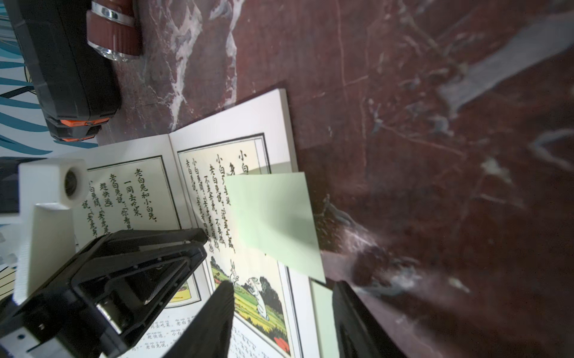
Hey, is the book at (156,178) at most 11 centimetres away from the gripper's fingertips if you measure in a straight line? True or false?
Answer:
False
Is the Euclidean distance from the gripper fingertips to the green sticky note at (270,200) at most 10 centimetres? True or false?
Answer:
True
